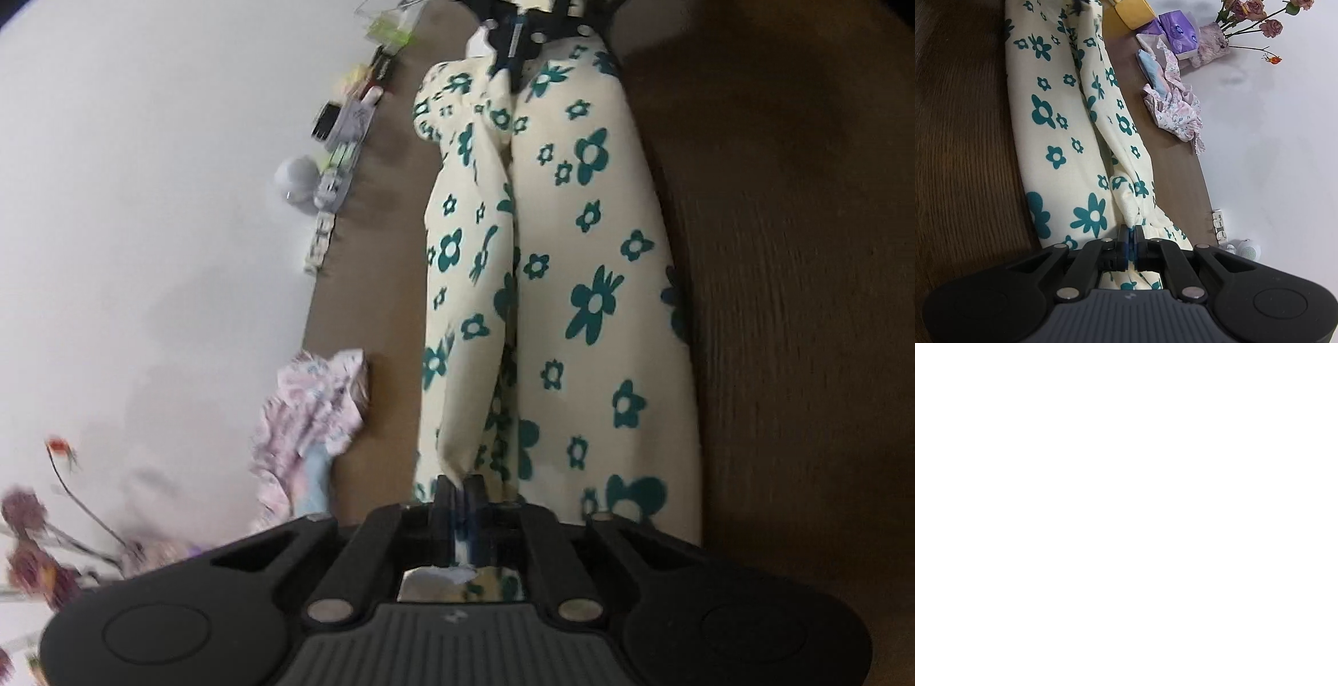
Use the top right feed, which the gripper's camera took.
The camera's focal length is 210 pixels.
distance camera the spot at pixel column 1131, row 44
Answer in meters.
about 0.438 metres
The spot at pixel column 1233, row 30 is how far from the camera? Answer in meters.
about 0.522 metres
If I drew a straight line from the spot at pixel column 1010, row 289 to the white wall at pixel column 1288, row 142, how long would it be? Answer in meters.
about 0.736 metres
